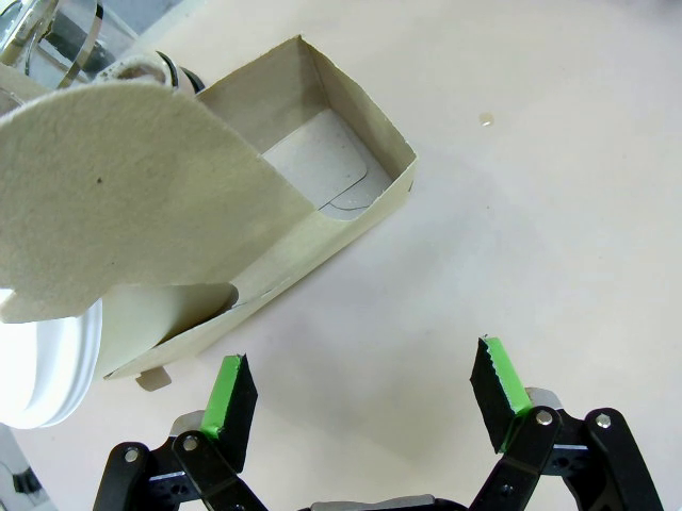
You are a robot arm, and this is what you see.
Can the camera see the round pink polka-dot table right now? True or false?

false

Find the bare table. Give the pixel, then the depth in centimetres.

(555,214), 22 centimeters

